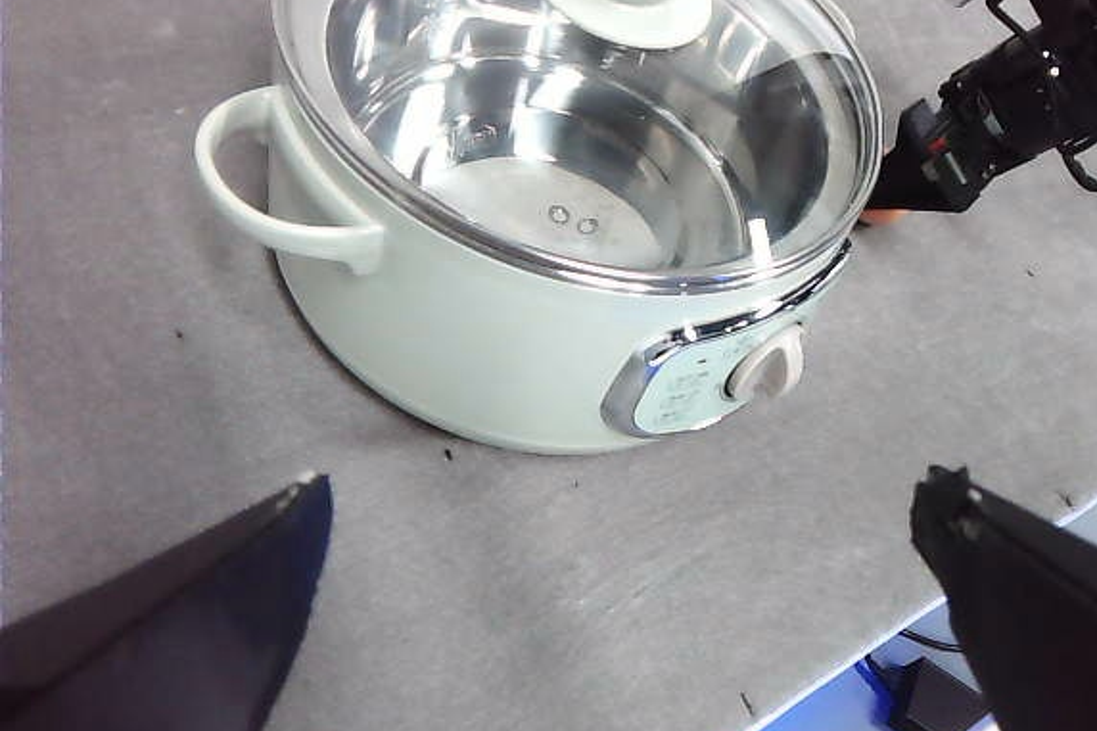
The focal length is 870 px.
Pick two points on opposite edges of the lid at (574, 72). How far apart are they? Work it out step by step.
True span ≈ 23.8 cm
Edges: (275, 1), (879, 146)
Apparent span = √((879 − 275)² + (146 − 1)²) = 621 px
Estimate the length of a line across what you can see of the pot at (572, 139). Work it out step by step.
True span ≈ 21.5 cm
Edges: (277, 30), (828, 287)
Apparent span = √((828 − 277)² + (287 − 30)²) = 608 px
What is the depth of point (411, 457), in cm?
36.8
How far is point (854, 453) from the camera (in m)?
0.44
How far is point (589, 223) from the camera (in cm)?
45.7
